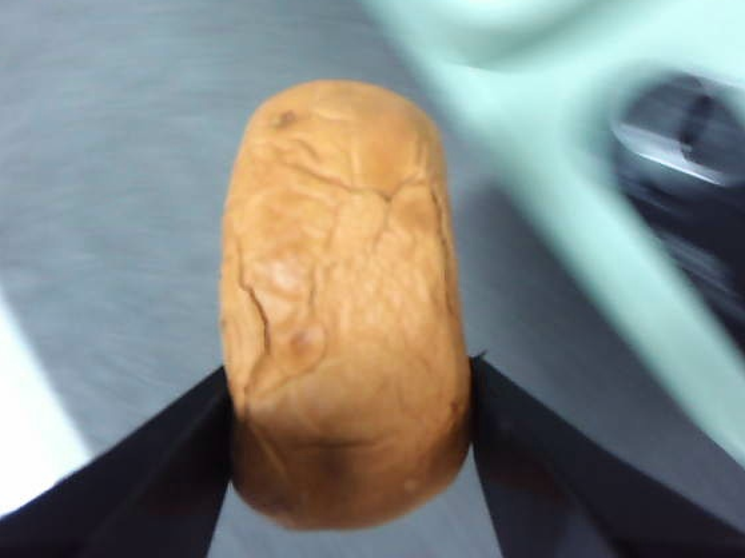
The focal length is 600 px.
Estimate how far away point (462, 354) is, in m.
0.10
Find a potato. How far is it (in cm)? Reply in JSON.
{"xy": [343, 305], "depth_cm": 9.7}
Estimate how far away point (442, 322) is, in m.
0.10
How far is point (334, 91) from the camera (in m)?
0.12
